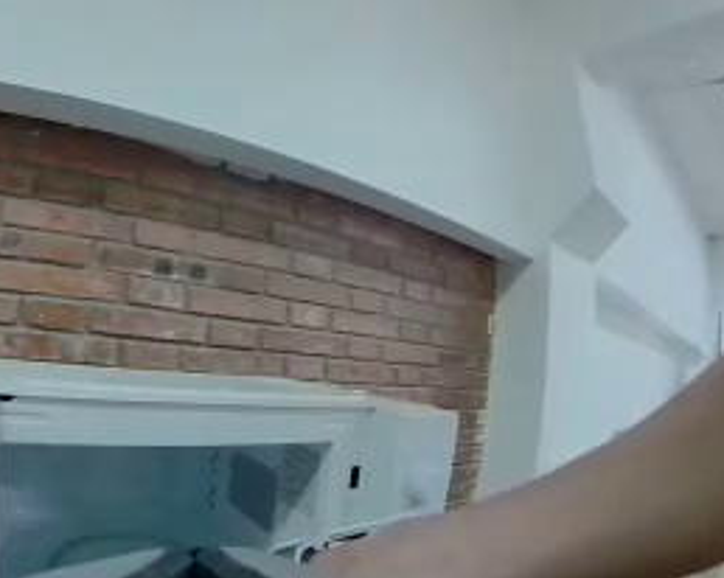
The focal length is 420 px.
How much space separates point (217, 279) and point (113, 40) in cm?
48.8

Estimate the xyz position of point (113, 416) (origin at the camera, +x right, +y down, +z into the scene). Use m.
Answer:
(-0.161, 0.085, 0.238)

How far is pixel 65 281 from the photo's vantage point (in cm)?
61.4

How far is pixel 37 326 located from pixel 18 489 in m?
0.318

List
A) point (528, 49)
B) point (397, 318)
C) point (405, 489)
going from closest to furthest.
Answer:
point (405, 489) < point (397, 318) < point (528, 49)

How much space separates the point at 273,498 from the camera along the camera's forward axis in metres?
0.420

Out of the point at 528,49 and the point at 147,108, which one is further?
the point at 528,49

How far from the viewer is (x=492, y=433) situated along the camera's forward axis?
143.5cm

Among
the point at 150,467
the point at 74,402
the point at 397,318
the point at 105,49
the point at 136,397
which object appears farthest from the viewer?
the point at 397,318

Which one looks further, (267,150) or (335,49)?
(335,49)

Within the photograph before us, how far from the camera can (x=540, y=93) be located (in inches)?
59.70

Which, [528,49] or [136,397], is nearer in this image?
[136,397]

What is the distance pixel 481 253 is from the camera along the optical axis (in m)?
1.489

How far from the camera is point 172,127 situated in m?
0.680

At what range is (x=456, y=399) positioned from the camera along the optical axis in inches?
53.04

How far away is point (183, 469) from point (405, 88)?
3.322ft

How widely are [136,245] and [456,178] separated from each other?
0.835 m

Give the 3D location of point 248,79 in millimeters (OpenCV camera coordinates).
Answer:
(-192, -407, 771)

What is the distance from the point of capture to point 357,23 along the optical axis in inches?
39.69

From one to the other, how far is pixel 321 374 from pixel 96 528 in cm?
62.8

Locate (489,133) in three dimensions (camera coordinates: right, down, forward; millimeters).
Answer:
(398, -465, 1339)

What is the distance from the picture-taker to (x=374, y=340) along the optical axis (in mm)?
1116

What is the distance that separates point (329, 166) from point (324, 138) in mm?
60
